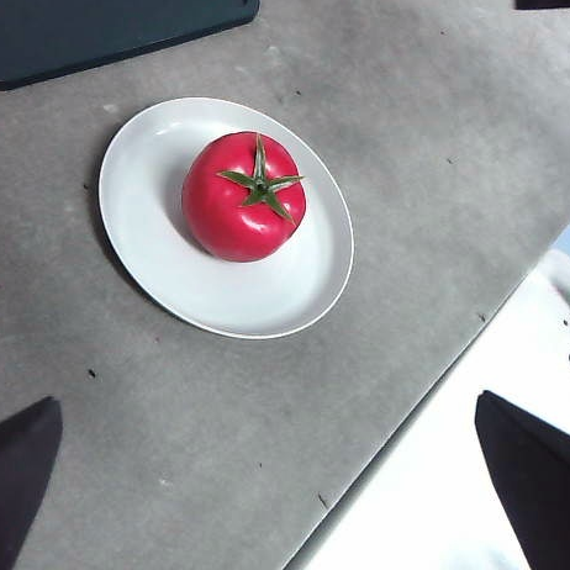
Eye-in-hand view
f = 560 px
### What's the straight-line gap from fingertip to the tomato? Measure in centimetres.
Around 23.1cm, I'd say.

